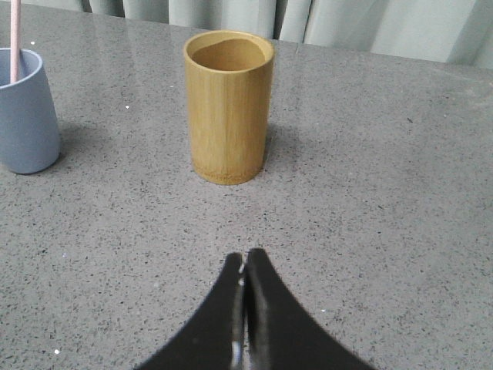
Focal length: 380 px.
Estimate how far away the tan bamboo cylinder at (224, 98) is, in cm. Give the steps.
True size ~ 14.7 cm
Opposite edges: (217, 182), (230, 30)
Size in pixels = sqrt((230 - 217)**2 + (182 - 30)**2) = 153 px
Depth = focal length * true size / size in pixels = 380 * 14.7 / 153 = 36.5 cm
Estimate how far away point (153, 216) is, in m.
0.36
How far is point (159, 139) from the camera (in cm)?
43.9
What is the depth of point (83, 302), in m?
0.29
